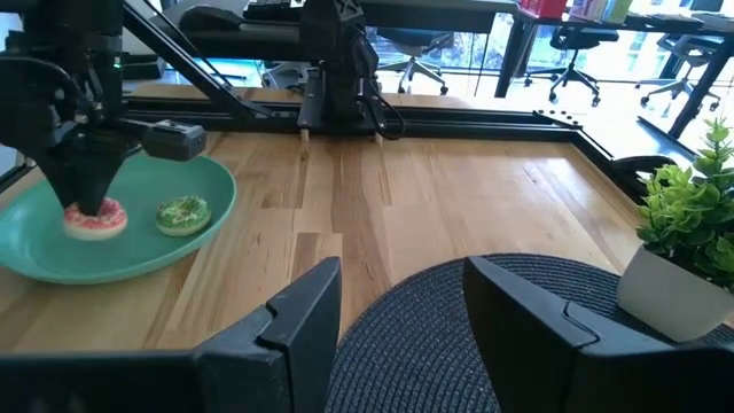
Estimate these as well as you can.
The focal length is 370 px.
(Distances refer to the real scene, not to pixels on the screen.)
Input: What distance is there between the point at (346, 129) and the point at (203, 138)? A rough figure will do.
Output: 25cm
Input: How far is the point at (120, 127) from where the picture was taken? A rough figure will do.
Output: 29cm
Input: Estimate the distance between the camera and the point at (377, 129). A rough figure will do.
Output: 53cm
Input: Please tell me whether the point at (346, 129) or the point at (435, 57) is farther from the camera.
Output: the point at (435, 57)
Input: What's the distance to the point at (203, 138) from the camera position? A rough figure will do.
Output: 31cm
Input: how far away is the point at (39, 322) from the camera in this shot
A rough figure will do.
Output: 27cm
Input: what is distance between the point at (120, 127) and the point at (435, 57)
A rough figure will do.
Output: 339cm
